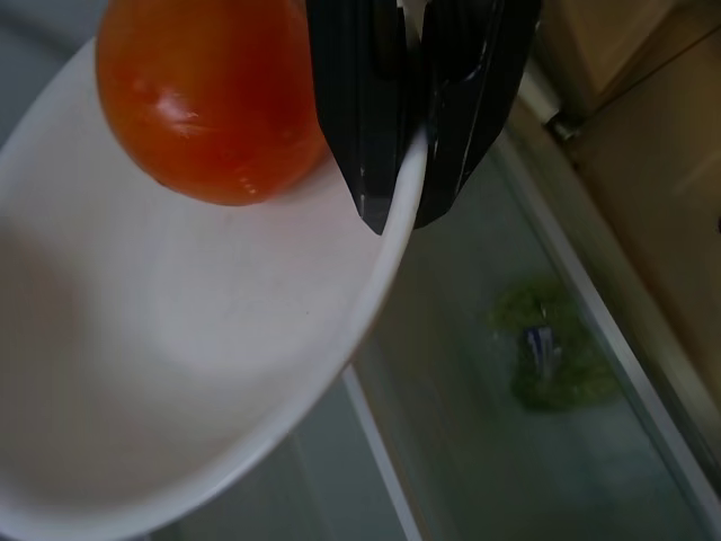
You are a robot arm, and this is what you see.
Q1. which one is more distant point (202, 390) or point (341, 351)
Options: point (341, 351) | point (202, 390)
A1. point (202, 390)

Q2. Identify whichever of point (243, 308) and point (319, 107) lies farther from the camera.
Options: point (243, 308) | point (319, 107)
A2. point (243, 308)

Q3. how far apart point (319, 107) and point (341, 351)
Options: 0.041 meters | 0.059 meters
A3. 0.041 meters

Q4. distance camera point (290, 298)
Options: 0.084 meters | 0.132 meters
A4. 0.132 meters

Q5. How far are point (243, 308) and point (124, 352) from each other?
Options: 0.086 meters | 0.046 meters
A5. 0.046 meters

